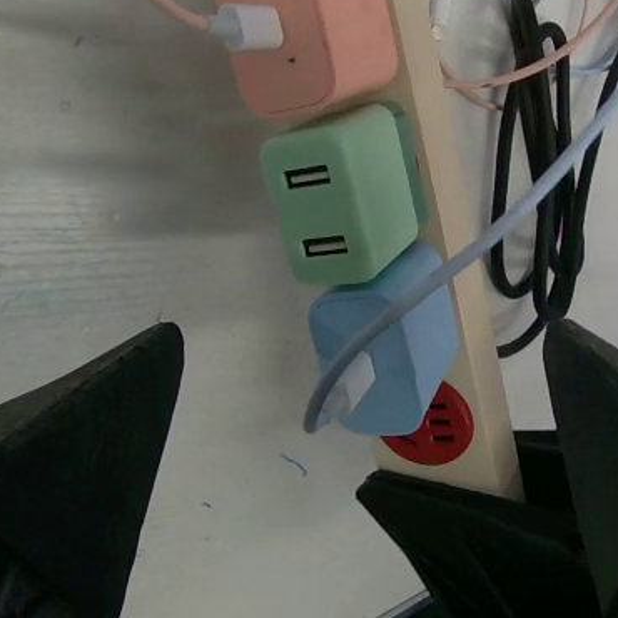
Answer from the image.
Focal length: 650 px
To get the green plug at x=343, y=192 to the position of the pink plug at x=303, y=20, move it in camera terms 8 millimeters to the left, 38 millimeters up and 7 millimeters back.
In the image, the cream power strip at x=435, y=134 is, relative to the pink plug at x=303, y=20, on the right.
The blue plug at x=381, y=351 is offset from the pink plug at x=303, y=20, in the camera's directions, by 17 millimeters to the right, 78 millimeters down and 22 millimeters forward.
